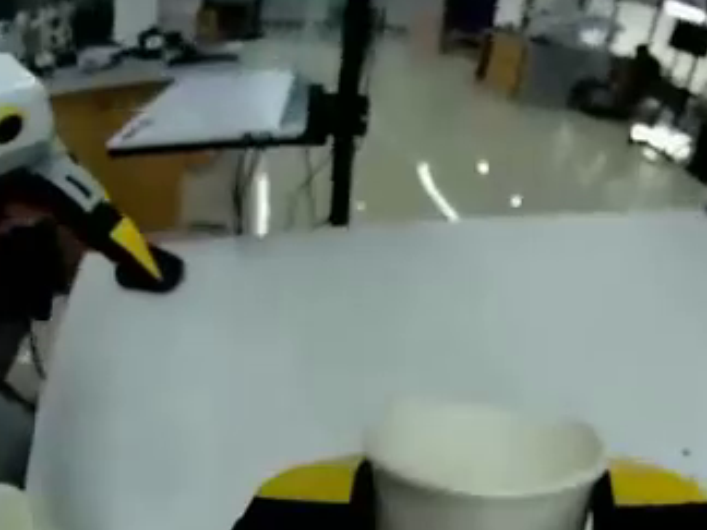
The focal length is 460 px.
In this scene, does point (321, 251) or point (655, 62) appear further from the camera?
point (655, 62)

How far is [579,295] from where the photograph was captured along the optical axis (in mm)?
562

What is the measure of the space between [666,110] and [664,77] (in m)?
0.435

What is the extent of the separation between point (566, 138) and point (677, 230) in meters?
3.650

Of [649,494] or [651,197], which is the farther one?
[651,197]

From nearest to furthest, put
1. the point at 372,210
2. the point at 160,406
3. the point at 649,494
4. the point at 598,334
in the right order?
the point at 649,494
the point at 160,406
the point at 598,334
the point at 372,210

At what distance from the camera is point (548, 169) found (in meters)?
3.325

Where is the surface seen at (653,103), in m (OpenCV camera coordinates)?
(3.288, -1.878, 4.210)

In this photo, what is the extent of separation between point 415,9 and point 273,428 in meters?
6.147

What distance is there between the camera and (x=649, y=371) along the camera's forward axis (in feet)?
1.448

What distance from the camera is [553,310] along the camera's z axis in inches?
21.11

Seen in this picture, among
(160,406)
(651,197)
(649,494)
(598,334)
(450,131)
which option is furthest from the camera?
(450,131)

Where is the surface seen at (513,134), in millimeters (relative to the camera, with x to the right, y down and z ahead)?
(1420, -1203, 3918)

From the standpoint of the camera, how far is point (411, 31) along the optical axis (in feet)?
18.206

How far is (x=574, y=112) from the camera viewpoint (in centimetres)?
462.3

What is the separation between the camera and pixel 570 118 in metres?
4.439

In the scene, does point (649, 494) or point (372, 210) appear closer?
point (649, 494)

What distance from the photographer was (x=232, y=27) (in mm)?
5425

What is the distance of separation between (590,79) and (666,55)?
1.080 metres

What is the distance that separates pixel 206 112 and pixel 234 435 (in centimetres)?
44.2

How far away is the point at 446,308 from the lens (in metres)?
0.534

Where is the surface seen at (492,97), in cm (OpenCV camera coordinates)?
(147.2, -188.3, 475.6)

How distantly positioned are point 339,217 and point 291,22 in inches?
222.24
